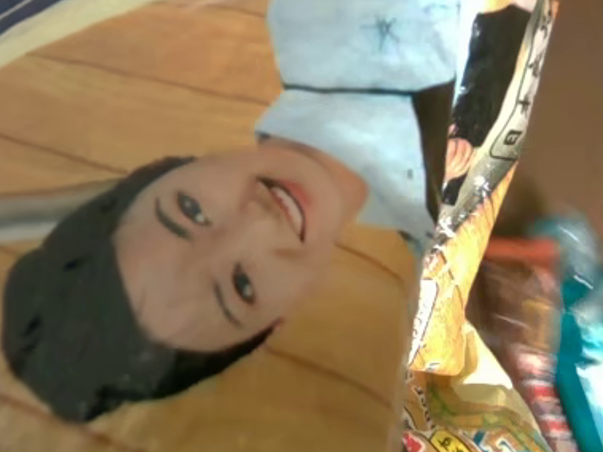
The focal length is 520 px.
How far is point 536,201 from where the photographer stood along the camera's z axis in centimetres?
35.3

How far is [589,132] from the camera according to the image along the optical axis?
1.295 ft

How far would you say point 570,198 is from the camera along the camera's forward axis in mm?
371

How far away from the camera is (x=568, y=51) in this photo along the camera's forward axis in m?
0.395

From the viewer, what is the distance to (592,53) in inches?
16.23

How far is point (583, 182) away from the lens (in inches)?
15.02
